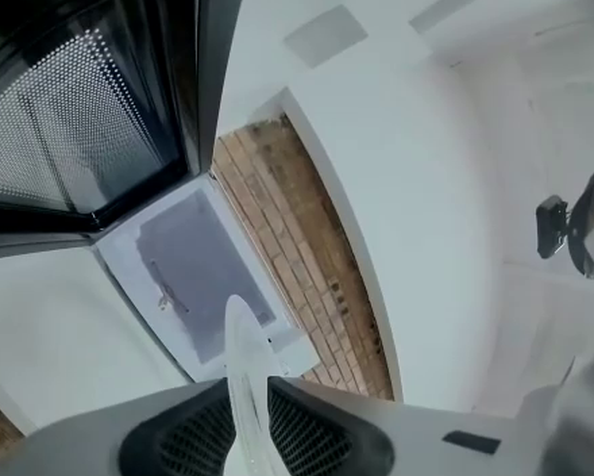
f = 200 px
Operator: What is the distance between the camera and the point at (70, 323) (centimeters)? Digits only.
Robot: 12.3
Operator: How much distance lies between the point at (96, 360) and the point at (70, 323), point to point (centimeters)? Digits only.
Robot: 5.3
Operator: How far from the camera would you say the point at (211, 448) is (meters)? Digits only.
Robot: 0.058
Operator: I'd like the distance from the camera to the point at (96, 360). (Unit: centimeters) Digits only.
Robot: 13.0
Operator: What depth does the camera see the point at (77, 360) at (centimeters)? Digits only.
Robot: 10.5
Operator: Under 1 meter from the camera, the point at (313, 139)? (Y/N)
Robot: Y.
